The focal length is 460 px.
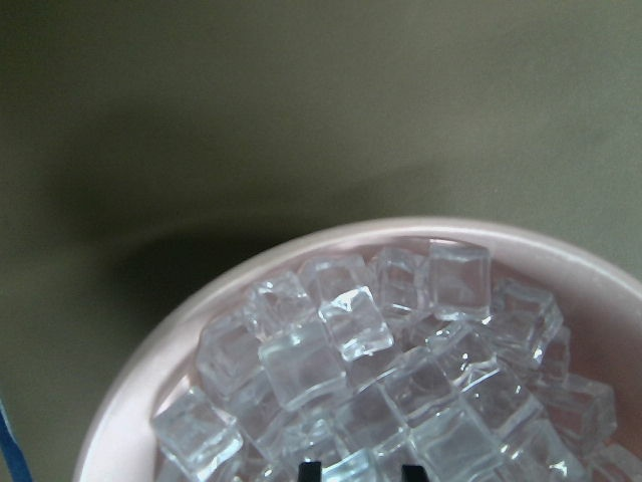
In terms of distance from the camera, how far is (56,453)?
0.774 feet

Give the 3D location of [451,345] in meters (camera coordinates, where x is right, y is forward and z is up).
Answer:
(0.047, 0.169, -0.039)

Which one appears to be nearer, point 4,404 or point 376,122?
point 376,122

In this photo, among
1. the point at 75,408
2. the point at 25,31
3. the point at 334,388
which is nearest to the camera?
the point at 334,388

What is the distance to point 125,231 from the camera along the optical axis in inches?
8.63

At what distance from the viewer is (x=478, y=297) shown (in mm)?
166

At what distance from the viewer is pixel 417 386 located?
0.557ft

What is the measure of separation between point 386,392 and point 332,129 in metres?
0.12

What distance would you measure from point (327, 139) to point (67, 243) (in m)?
0.13

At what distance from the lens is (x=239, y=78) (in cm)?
20.9

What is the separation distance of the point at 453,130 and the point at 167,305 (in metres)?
0.16

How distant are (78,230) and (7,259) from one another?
0.125 ft

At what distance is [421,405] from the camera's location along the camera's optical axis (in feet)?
0.56

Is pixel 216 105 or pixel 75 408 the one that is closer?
pixel 216 105

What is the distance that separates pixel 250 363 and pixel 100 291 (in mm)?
100

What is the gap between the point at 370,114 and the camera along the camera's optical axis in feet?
0.69

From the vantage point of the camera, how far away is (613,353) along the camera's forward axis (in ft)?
0.54

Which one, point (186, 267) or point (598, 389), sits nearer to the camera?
point (598, 389)

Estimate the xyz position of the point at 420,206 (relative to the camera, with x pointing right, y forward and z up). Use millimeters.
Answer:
(46, 217, 16)

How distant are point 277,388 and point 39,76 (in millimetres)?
175

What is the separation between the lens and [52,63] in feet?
0.68

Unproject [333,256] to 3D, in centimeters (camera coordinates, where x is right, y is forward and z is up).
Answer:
(0.4, 17.1, -0.6)

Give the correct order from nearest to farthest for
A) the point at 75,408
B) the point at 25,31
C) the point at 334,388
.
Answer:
the point at 334,388, the point at 25,31, the point at 75,408
